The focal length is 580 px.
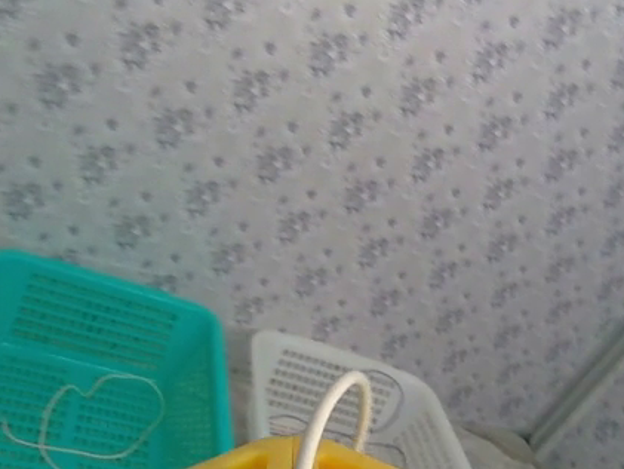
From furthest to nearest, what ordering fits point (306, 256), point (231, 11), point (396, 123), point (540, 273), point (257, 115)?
point (540, 273), point (306, 256), point (396, 123), point (257, 115), point (231, 11)

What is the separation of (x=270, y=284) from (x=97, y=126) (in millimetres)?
281

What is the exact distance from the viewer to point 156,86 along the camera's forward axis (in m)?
0.565

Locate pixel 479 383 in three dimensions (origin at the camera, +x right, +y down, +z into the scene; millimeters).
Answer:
(267, 239, 937)

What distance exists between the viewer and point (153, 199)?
625mm

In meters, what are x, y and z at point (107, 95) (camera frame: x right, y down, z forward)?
(-0.198, -0.134, 0.557)

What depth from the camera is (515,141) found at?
28.07 inches

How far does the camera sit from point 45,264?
0.610 m

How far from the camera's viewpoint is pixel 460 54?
63.5cm

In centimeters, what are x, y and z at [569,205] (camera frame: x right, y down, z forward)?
(34.2, -3.8, 79.0)

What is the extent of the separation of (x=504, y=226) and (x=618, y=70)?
224mm

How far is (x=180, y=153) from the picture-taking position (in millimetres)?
607

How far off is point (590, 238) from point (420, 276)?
256 mm

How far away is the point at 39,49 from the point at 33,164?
114mm

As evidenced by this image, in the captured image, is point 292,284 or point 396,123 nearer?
point 396,123

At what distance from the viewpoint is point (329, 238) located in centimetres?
71.4

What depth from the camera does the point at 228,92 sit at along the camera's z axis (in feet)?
1.929

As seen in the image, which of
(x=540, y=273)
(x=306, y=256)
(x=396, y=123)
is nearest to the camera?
(x=396, y=123)

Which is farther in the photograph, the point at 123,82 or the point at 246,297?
the point at 246,297

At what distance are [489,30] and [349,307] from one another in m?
0.375

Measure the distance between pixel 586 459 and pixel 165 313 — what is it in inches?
29.00

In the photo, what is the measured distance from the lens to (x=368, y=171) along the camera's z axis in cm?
67.9

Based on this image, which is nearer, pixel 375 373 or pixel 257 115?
pixel 257 115
